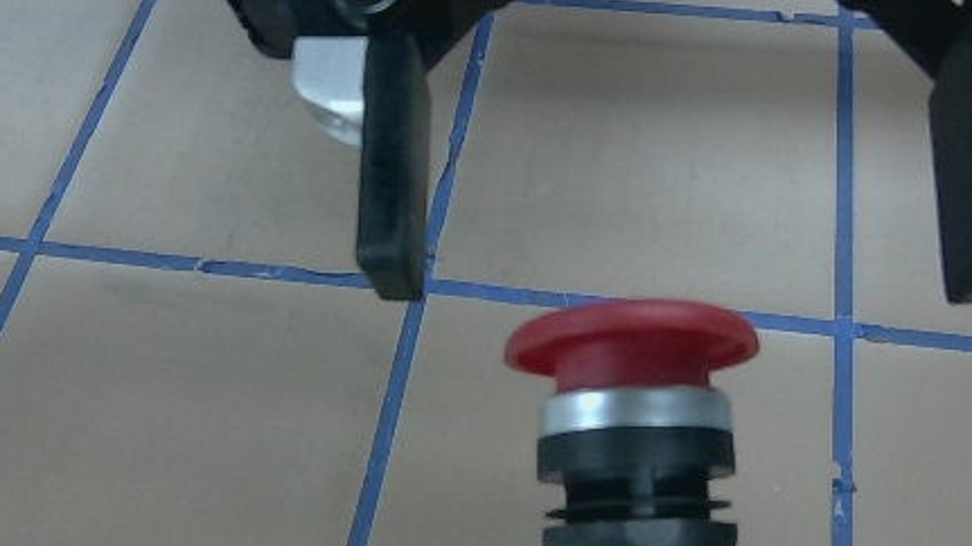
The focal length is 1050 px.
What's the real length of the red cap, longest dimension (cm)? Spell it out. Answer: four centimetres
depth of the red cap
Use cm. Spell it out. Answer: fifteen centimetres
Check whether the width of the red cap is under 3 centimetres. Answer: yes
